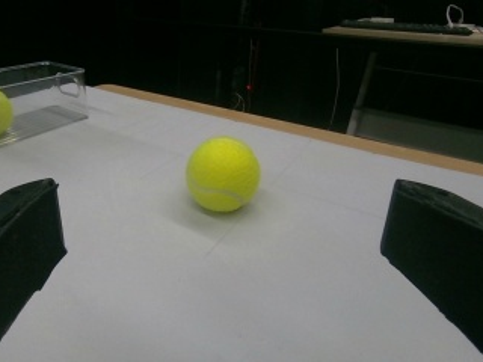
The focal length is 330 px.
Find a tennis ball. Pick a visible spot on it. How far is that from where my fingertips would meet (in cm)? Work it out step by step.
Where the fingertips would meet: pixel (220, 200), depth ~ 11.2 cm
Tennis ball: pixel (222, 169), depth ~ 26.4 cm
Forward = object depth - fingertip depth = 26.4 - 11.2 = 15.2 cm
Right of the fingertips ~ 1.4 cm
Down from the fingertips ~ -1.6 cm
Total distance = sqrt(forward**2 + right**2 + down**2) = sqrt(15.2**2 + 1.4**2 + (-1.6)**2) = 15.3 cm
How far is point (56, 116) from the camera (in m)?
0.467
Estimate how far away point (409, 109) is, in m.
1.496
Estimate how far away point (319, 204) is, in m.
0.315
